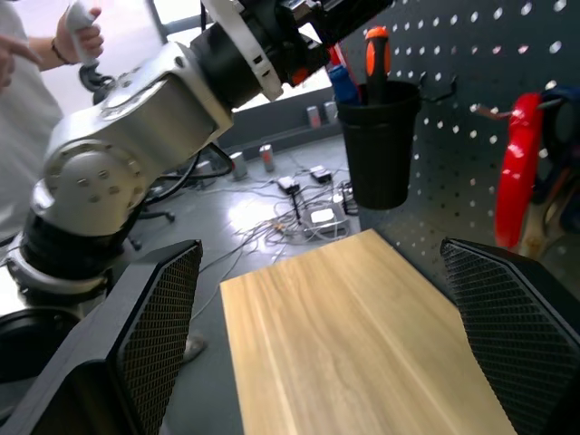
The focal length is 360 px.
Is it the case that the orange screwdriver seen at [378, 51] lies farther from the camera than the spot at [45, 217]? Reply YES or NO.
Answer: YES
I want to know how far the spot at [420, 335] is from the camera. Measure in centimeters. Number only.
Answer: 41.1
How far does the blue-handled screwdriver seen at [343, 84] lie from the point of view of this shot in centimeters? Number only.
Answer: 34.4
